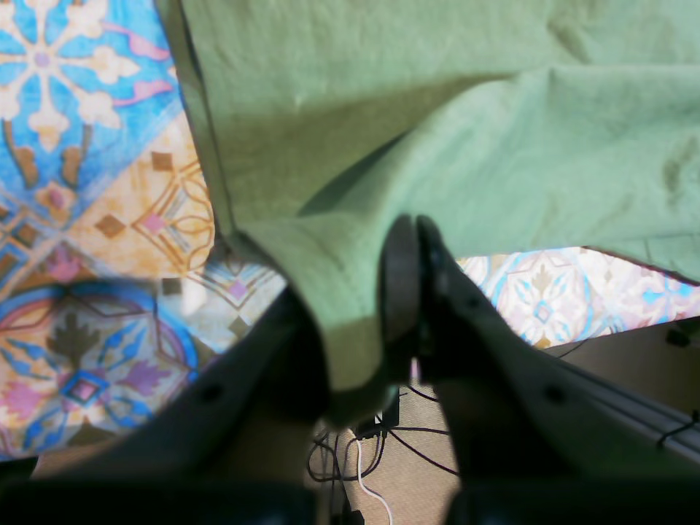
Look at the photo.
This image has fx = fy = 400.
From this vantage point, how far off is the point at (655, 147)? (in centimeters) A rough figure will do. The point at (655, 147) has a depth from the camera of 23cm.
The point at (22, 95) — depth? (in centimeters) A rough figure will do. The range from the camera to the point at (22, 95) is 16cm.
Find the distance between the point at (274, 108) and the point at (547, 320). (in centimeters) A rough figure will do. The real-world distance between the point at (274, 108) and the point at (547, 320) is approximately 21cm.
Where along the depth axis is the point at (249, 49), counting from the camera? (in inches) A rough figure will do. From the lens, the point at (249, 49) is about 7in away.
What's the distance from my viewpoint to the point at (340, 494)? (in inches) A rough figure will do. Relative to the camera, the point at (340, 494) sits at a depth of 44in.
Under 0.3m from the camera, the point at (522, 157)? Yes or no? Yes.
